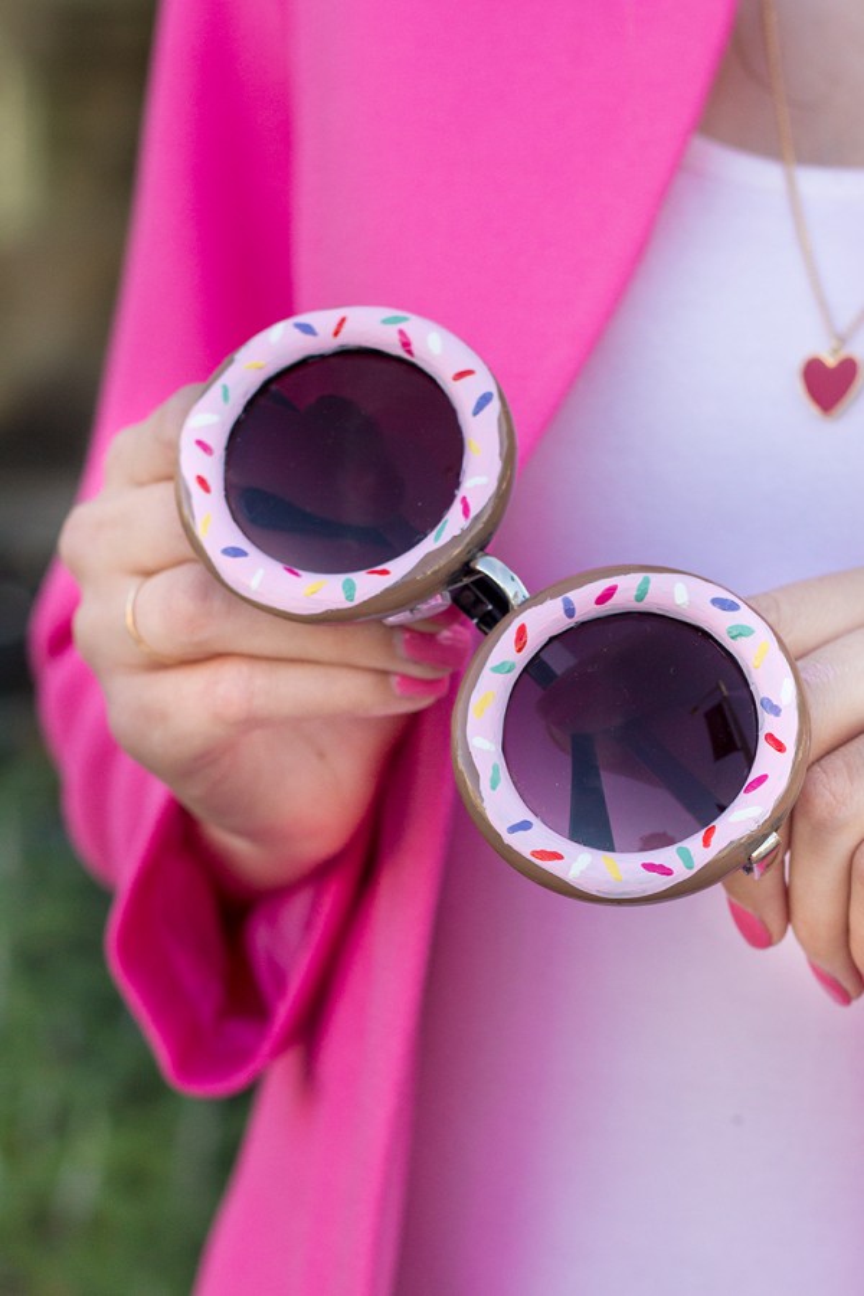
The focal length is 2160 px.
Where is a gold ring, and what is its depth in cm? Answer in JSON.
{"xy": [134, 624], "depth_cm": 44.8}
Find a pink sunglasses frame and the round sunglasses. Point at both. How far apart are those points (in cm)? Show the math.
Pink sunglasses frame: pixel (497, 609), depth ≈ 40.9 cm
Round sunglasses: pixel (558, 670), depth ≈ 39.8 cm
Difference in the image plane ≈ 1.6 cm
Depth difference = 40.9 - 39.8 = 1.1 cm
Straight-line distance = √(difference in the image plane² + depth difference²) = √(1.6² + 1.1²) = 1.9 cm
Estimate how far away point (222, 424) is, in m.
0.42
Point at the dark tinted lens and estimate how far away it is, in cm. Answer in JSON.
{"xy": [631, 730], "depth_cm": 39.5}
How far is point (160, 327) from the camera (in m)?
0.53
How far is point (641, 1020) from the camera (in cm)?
46.5
